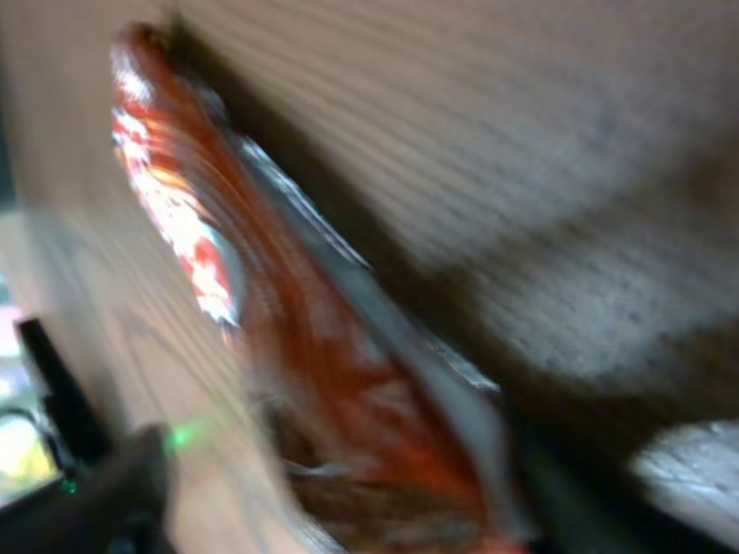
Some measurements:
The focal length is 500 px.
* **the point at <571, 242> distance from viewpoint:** 3 inches
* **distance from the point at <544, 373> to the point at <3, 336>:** 40 inches
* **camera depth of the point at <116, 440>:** 14 inches
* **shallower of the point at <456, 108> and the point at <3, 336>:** the point at <456, 108>
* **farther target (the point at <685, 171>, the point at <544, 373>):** the point at <544, 373>
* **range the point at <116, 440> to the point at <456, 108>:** 15 inches
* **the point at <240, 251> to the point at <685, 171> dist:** 3 inches
